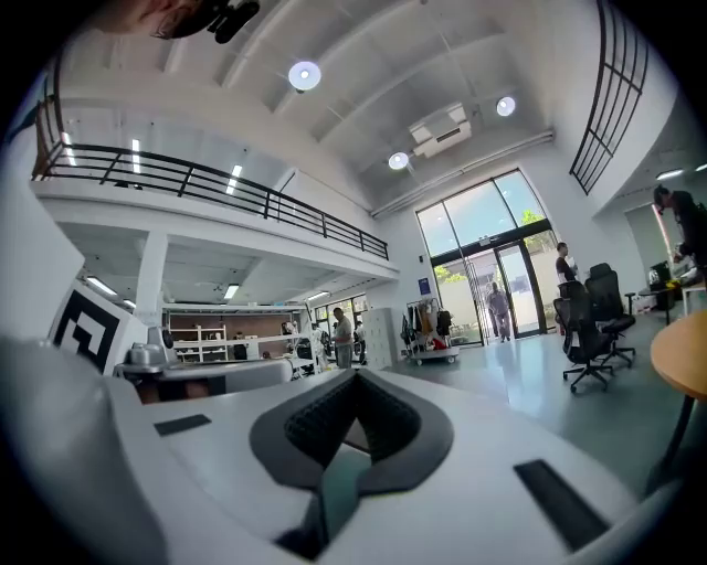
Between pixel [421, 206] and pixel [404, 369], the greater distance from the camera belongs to pixel [421, 206].
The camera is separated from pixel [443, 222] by 4.58 meters.
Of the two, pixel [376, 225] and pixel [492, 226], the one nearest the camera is pixel [492, 226].
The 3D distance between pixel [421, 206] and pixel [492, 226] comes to 2.21 meters.
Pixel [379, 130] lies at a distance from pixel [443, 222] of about 3.22 meters.
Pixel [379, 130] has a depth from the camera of 3.55 meters.
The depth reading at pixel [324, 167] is 3.98 meters.
